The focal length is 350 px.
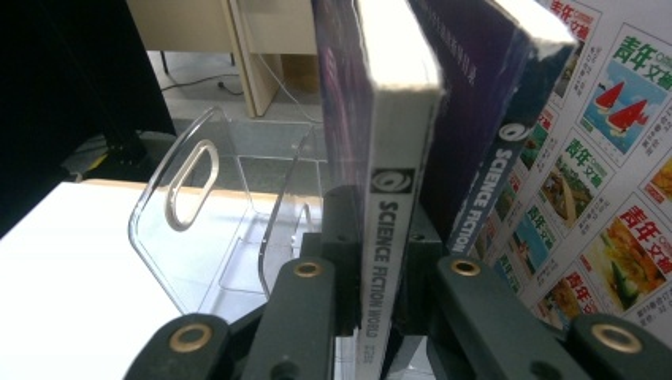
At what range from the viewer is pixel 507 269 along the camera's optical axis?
173 mm

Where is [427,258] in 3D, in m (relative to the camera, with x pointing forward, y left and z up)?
(0.076, -0.020, -0.015)

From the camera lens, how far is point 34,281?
1.121ft

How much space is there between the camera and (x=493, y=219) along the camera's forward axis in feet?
0.610

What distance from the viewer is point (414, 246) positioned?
0.076 meters

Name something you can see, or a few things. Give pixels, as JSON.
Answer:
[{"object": "clear rack", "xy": [187, 230]}, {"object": "book", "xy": [392, 197]}]

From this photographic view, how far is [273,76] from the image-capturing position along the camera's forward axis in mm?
1795

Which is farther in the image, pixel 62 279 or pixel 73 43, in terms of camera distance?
pixel 73 43

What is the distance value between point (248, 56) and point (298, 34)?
0.267 meters

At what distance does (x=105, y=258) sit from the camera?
1.175 feet

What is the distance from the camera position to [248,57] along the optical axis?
153.2cm

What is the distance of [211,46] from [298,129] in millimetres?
1442

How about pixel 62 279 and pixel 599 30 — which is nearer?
pixel 599 30

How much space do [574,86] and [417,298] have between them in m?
0.098

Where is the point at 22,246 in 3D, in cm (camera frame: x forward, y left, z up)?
(37.4, 34.1, -6.1)

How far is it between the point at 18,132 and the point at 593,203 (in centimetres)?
154.7

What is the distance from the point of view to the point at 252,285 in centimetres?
32.4

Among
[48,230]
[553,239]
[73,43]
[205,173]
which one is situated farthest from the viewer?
[73,43]
